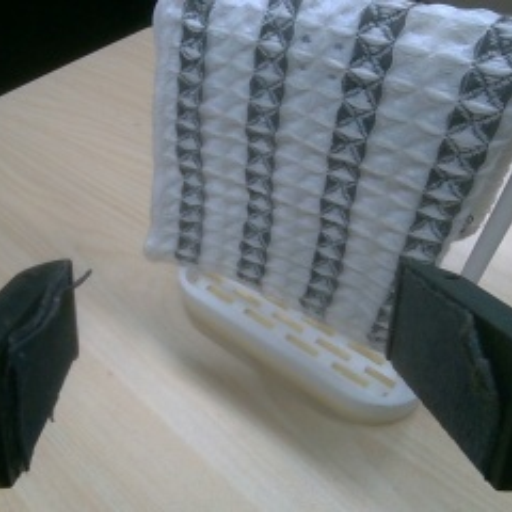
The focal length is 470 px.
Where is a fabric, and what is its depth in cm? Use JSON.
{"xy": [348, 107], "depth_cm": 16.0}
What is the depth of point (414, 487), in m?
0.231
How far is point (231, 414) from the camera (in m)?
0.265
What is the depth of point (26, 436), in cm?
7.1
